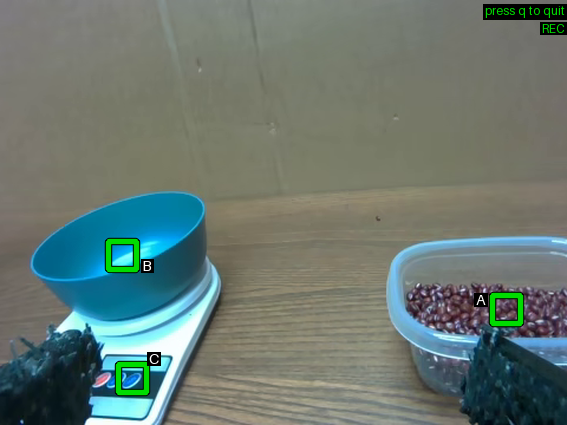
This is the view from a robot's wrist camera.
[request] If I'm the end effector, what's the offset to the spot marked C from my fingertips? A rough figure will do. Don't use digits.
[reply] Left thirteen centimetres / down eighteen centimetres / forward fifteen centimetres
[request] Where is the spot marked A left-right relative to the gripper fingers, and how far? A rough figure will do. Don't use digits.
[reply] Right sixteen centimetres
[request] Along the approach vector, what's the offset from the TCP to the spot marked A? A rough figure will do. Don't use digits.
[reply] Sixteen centimetres
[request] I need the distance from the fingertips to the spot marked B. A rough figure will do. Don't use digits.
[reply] Forty centimetres
